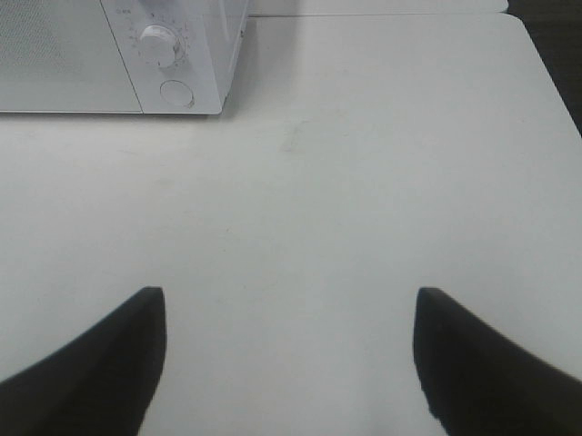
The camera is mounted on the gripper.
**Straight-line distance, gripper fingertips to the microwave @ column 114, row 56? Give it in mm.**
approximately 435 mm

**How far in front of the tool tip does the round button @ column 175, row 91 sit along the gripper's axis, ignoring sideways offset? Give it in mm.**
approximately 412 mm

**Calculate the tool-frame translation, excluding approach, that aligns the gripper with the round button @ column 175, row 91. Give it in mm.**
119 mm to the left / 7 mm up

